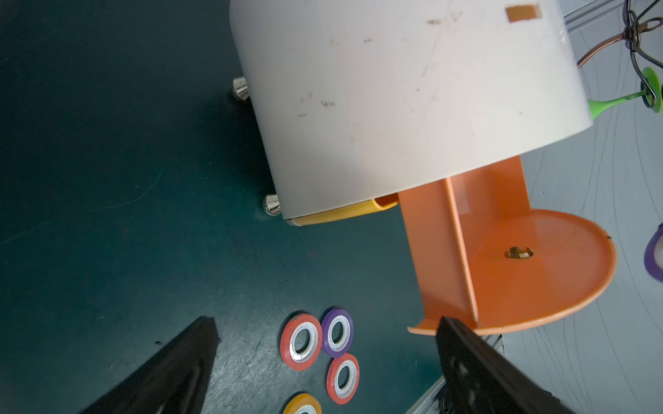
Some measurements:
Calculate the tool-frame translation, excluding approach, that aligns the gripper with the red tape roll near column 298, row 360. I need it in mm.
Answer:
left: 34, down: 178
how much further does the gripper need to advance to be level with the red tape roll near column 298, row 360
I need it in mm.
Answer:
94
